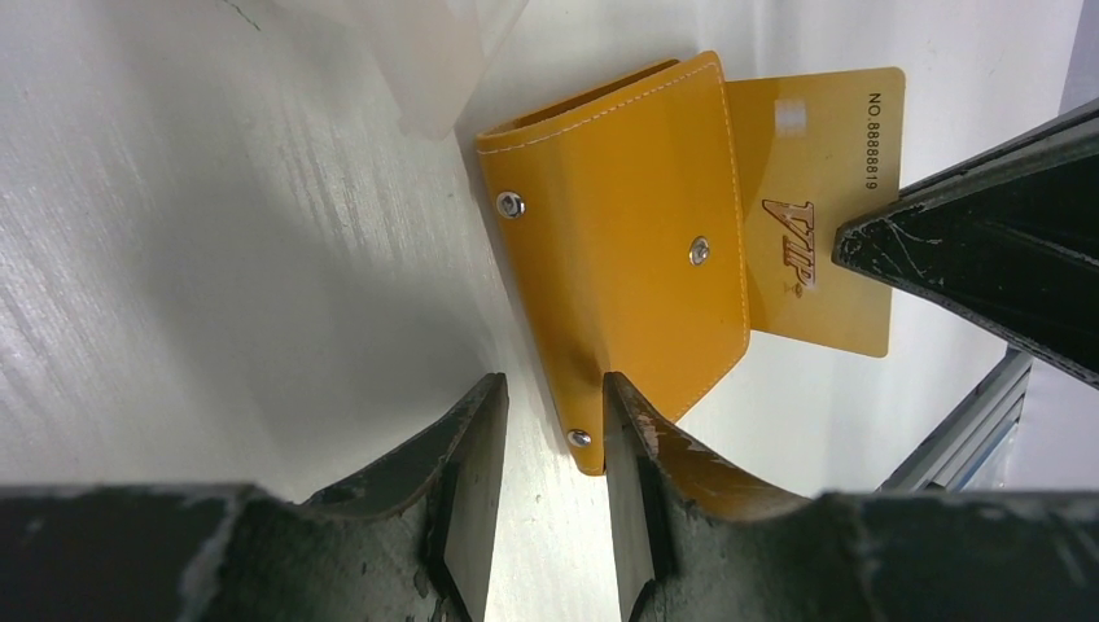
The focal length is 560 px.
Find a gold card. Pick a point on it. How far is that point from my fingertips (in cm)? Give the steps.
Where the fingertips would meet: at (551, 383), depth ≈ 14.9 cm
Gold card: at (814, 122), depth ≈ 14.9 cm
Forward = object depth − fingertip depth = 14.9 − 14.9 = 0.0 cm
Right of the fingertips ≈ 7.0 cm
Down from the fingertips ≈ -6.9 cm
Total distance = √(forward² + right² + down²) = √(0.0² + 7.0² + (-6.9)²) = 9.8 cm
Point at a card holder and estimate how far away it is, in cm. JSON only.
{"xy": [608, 167], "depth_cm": 13.7}
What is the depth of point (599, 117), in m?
0.132
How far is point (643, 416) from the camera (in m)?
0.107
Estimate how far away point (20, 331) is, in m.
0.091
